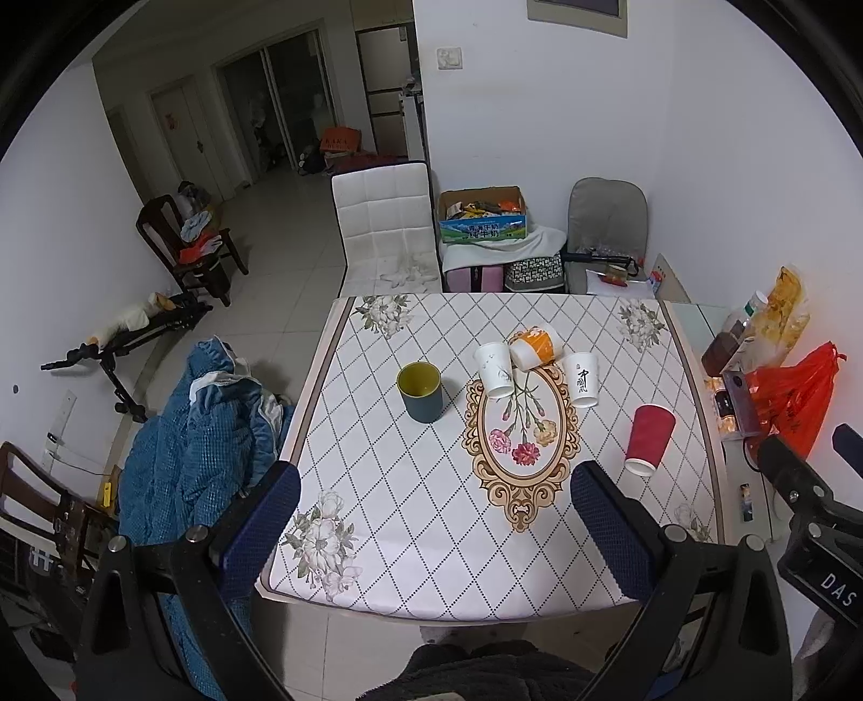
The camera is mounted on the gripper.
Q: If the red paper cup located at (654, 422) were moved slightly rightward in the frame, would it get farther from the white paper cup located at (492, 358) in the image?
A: yes
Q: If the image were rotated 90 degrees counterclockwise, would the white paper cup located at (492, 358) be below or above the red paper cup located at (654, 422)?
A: below
